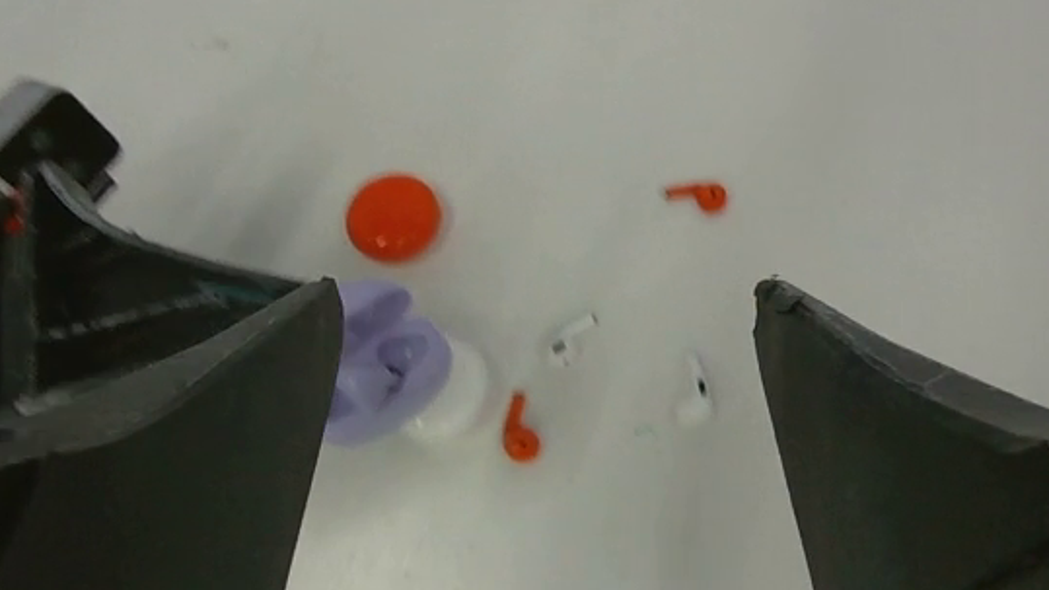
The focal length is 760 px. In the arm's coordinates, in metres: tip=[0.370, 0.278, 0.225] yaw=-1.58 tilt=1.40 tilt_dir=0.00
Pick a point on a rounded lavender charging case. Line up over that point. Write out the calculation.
Rounded lavender charging case: at (394, 357)
Going straight down, the gripper lands at: (592, 485)
Gap right in the image ≈ -0.056 m
Gap up in the image ≈ 0.017 m
Image right, in the arm's axes = (cos(yaw), sin(yaw)) = (cos(-1.58), sin(-1.58)) = (-0.009, -1.000)
Image up, in the arm's axes = (-sin(yaw), cos(yaw)) = (1.000, -0.009)
Move = gap right × image right + gap up × image up = -0.056 × (-0.009, -1.000) + 0.017 × (1.000, -0.009) = (0.018, 0.056) m
Goal = tip + move = (0.370, 0.278) + (0.018, 0.056) = (0.388, 0.334) m
Length of the move = √(0.018² + 0.056²) = 0.059 m
Lined up before moving (within 0.02 m)? 0.059 ≥ 0.02, so no
